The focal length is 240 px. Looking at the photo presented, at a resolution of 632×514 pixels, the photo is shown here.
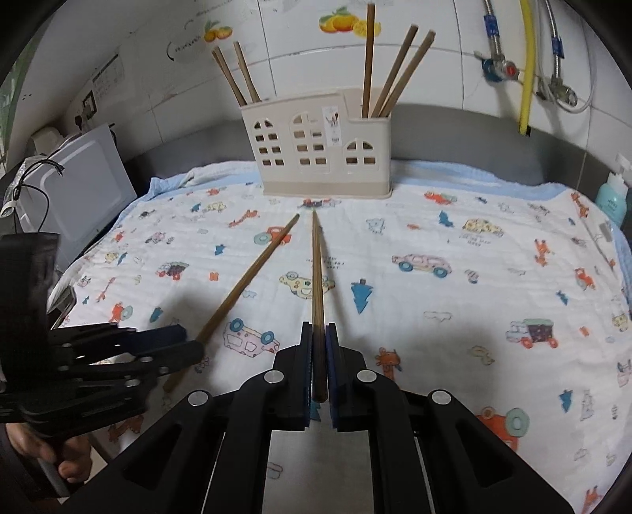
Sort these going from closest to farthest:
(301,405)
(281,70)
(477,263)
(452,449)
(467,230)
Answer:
1. (452,449)
2. (301,405)
3. (477,263)
4. (467,230)
5. (281,70)

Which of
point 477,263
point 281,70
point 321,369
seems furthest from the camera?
point 281,70

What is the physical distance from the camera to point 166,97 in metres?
0.377

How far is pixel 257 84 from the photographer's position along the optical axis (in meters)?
0.350

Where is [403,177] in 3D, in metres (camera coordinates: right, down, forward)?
(0.136, -0.142, 0.343)

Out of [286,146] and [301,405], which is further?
[286,146]

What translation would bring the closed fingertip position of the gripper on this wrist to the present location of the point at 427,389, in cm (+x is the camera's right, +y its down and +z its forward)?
(7.1, 4.1, 0.2)

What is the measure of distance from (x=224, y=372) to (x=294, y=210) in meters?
0.218

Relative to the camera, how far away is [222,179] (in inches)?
17.33

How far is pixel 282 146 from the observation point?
0.292 meters

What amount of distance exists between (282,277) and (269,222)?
104mm

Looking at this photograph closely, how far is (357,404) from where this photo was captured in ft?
0.216

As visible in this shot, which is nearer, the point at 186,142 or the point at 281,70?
the point at 281,70

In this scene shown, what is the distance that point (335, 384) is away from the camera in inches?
2.91

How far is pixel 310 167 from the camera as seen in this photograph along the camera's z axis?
0.302m

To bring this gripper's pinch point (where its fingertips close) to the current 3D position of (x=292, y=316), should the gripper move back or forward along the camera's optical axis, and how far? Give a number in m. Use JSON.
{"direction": "forward", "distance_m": 0.063}

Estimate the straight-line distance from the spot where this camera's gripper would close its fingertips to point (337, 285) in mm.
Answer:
83

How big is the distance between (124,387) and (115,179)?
23.90 inches

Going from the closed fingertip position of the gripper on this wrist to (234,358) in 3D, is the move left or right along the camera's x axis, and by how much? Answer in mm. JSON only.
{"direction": "left", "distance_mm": 63}

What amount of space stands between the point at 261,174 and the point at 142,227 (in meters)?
0.263

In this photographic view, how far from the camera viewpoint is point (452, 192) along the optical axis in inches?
11.81

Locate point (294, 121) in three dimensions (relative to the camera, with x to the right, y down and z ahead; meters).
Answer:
(-0.026, -0.180, 0.259)

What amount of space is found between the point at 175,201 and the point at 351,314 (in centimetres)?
43.4

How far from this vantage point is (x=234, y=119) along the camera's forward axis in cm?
40.9

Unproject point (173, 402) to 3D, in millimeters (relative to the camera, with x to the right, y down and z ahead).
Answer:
(-109, 103, 144)

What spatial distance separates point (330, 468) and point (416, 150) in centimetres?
43.7

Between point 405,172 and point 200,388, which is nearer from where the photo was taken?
point 200,388
